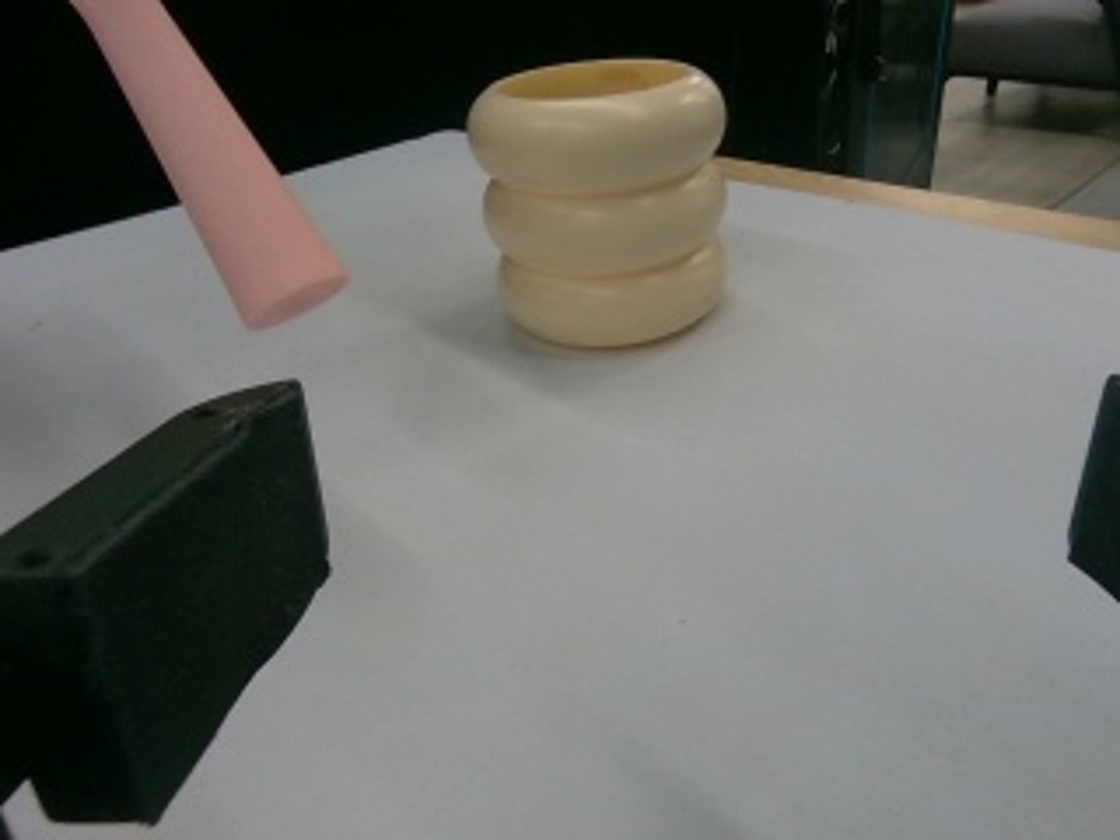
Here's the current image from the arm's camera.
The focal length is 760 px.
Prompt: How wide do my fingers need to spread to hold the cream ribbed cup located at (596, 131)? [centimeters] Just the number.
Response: 9.5

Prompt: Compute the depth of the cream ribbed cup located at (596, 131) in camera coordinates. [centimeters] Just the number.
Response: 26.7

